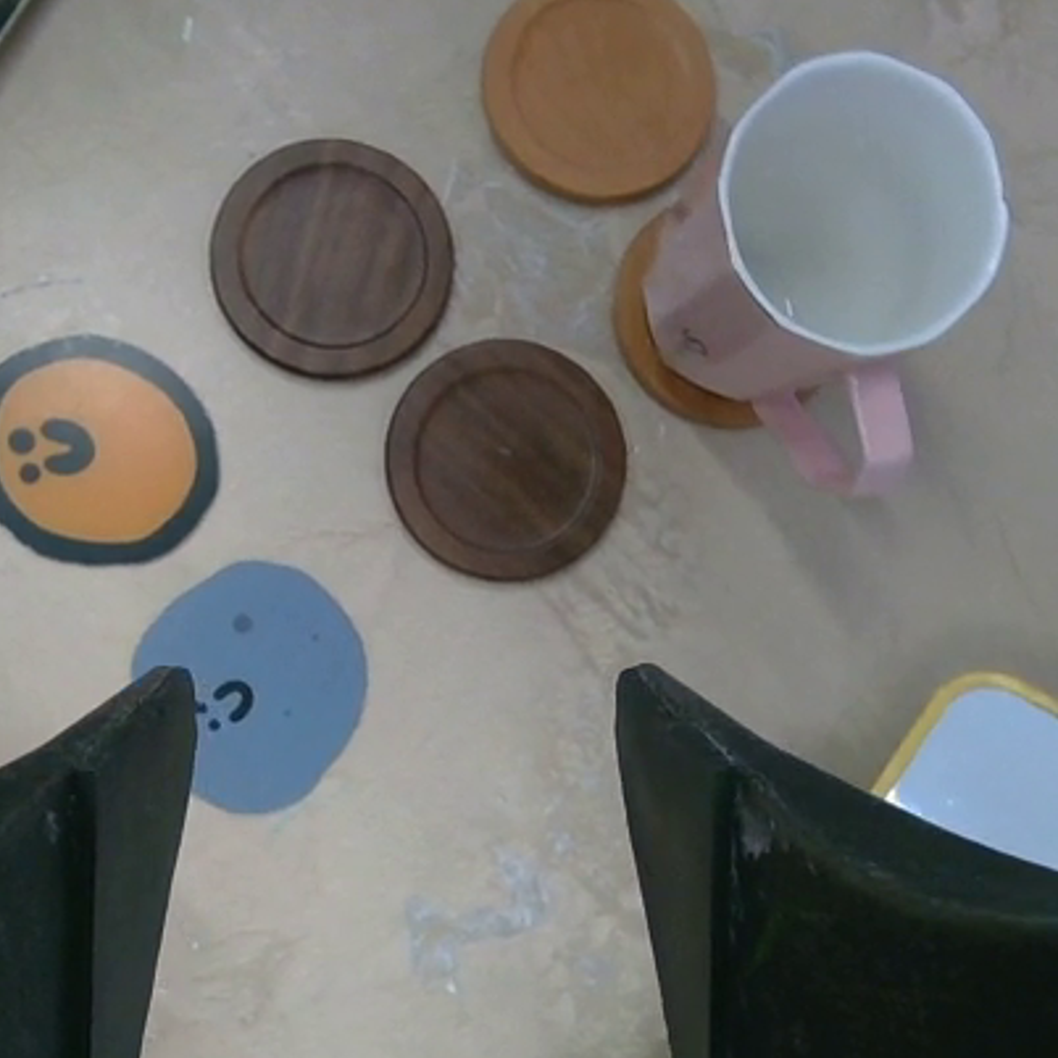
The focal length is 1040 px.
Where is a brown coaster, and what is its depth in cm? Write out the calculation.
Position in the image: (332, 243)
Opposite edges: (211, 257), (451, 257)
Apparent size = 451 - 211 = 240 px
True size ≈ 8.8 cm
Distance from the camera = focal length * true size / apparent size = 1040 * 8.8 / 240 = 38.1 cm
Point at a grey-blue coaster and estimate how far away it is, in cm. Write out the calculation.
Position in the image: (269, 646)
Opposite edges: (209, 580), (315, 786)
Apparent size = sqrt((315 - 209)^2 + (786 - 580)^2) = 232 px
True size ≈ 8.5 cm
Distance from the camera = focal length * true size / apparent size = 1040 * 8.5 / 232 = 38.1 cm
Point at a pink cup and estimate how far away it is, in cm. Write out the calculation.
Position in the image: (848, 232)
Opposite edges: (757, 411), (912, 69)
Apparent size = sqrt((912 - 757)^2 + (411 - 69)^2) = 375 px
True size ≈ 11.2 cm
Distance from the camera = focal length * true size / apparent size = 1040 * 11.2 / 375 = 31.1 cm
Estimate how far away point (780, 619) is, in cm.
39.6
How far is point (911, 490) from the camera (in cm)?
40.2
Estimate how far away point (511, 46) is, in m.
0.389
